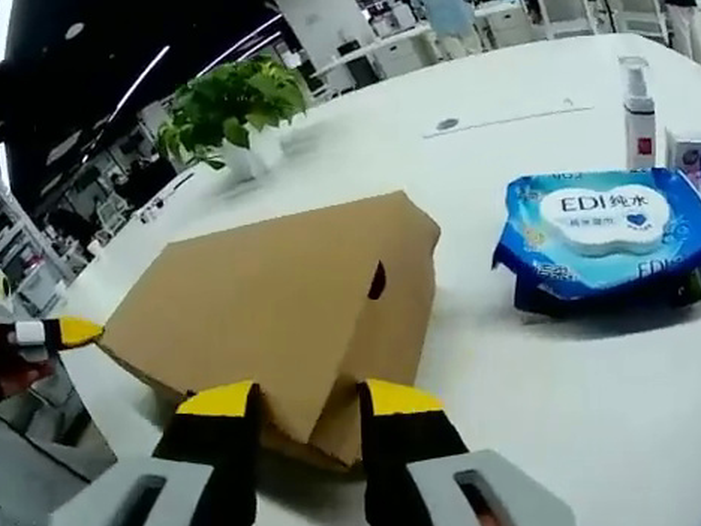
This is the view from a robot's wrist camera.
1. Work out how far pixel x=60, y=165 is from the camera's viewpoint. (Unit: centimetres)
377.4
2. Would you say pixel x=397, y=355 lies more than 6cm from where the camera is? (Y/N)
Y.
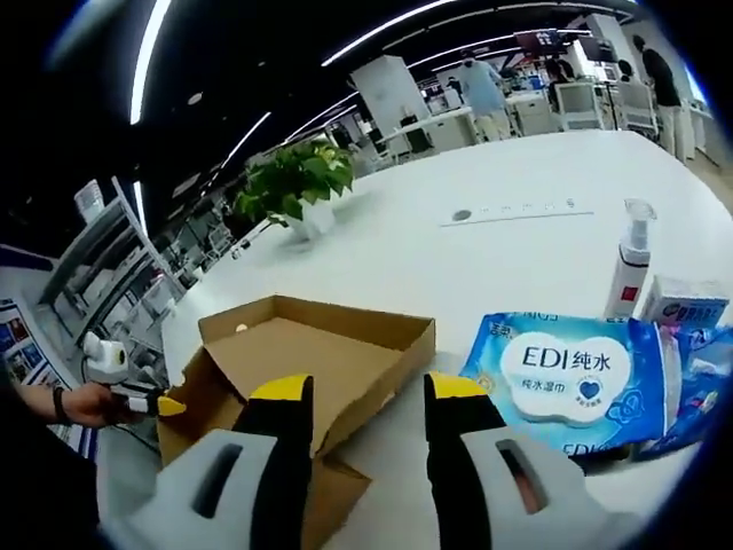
3. Work out how far pixel x=314, y=196 is from the camera's viewpoint. (Unit: centimetres)
60.5
4. Would you say pixel x=301, y=133 lies more than 400cm from where the camera is? (Y/N)
Y.
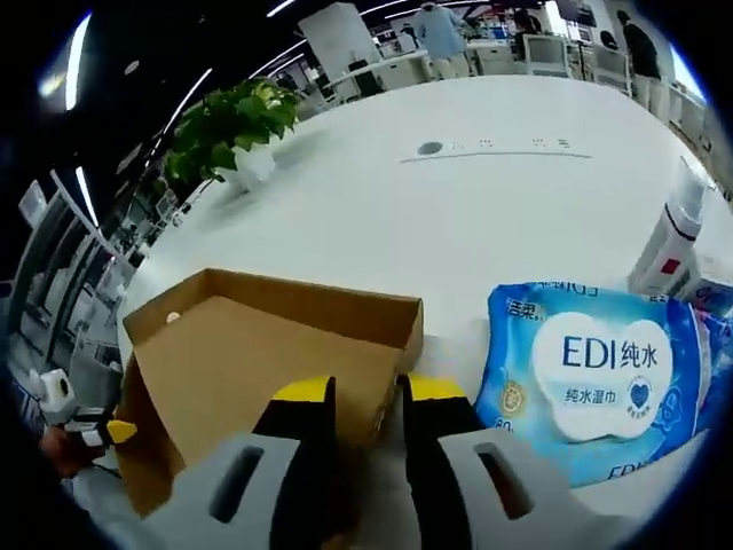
5. Work out how far pixel x=521, y=187 is from the camera's viewpoint. (Unit: centimetres)
21.3
6. Would you say pixel x=196, y=334 lies more than 40cm from where the camera is? (Y/N)
N.
